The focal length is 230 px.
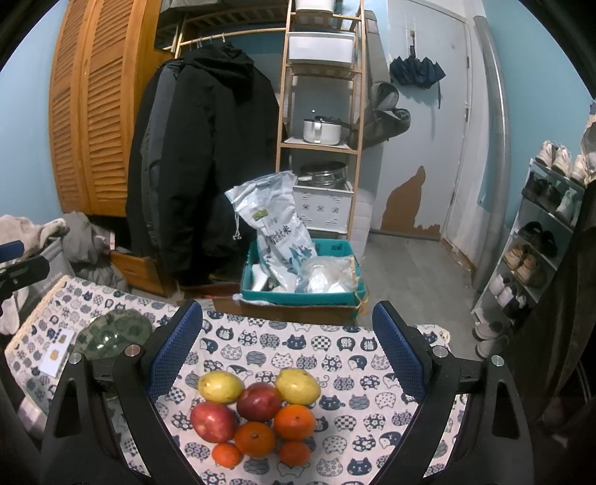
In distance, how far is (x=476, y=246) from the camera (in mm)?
1281

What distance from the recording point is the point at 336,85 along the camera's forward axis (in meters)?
0.88

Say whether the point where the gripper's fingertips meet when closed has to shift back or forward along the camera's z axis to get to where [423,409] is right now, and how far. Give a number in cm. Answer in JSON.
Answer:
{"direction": "back", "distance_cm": 8.3}

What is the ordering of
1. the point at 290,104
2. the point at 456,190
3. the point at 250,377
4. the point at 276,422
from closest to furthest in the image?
the point at 276,422
the point at 250,377
the point at 290,104
the point at 456,190

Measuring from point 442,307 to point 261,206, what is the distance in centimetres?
111.1

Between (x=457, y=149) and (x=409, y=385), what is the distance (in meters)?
1.93

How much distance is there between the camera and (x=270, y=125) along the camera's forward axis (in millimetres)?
836

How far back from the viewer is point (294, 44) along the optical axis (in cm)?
56.1

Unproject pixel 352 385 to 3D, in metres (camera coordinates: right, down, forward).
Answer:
(0.125, 0.281, 0.371)

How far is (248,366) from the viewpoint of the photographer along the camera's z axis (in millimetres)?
403

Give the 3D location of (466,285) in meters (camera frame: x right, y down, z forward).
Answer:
(1.193, 0.295, 1.177)

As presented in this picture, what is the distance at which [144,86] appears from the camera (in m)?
0.58

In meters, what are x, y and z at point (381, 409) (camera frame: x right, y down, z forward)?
(0.174, 0.312, 0.316)

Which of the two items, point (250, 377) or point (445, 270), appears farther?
point (445, 270)

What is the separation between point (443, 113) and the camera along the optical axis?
120.3 cm

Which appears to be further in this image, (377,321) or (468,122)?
(468,122)

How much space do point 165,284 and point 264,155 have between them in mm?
744

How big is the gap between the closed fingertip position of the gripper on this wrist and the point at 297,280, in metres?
0.56

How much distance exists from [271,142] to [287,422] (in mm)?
867

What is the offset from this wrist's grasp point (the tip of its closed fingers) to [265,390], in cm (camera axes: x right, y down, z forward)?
(-3.8, 19.9, 17.9)

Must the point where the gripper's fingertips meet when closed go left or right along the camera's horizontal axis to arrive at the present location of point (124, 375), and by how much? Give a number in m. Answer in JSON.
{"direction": "left", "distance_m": 0.057}

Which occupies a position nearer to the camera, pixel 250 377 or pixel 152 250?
pixel 250 377

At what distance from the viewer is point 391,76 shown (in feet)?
3.71

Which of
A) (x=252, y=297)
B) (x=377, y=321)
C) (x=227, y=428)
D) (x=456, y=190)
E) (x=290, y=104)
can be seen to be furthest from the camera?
(x=456, y=190)

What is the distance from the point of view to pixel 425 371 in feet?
0.20

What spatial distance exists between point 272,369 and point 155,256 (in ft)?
2.51

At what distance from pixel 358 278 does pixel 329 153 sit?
0.66 m
